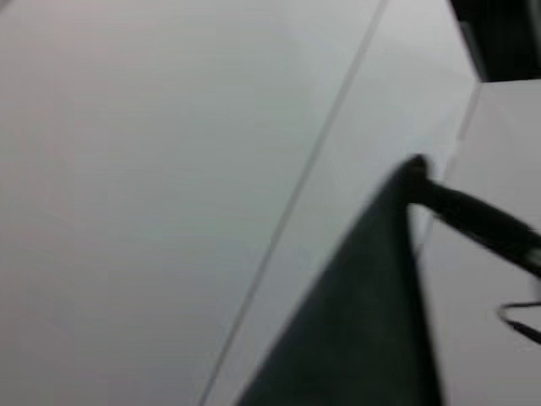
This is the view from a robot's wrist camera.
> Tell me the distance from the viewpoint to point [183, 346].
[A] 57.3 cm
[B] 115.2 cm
A
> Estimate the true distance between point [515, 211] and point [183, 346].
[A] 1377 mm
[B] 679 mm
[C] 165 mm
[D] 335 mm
B
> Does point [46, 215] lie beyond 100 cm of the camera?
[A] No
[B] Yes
A
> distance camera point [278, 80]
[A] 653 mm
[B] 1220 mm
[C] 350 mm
A
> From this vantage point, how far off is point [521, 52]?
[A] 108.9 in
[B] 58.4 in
A
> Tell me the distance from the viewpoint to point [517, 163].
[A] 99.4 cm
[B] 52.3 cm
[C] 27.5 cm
A
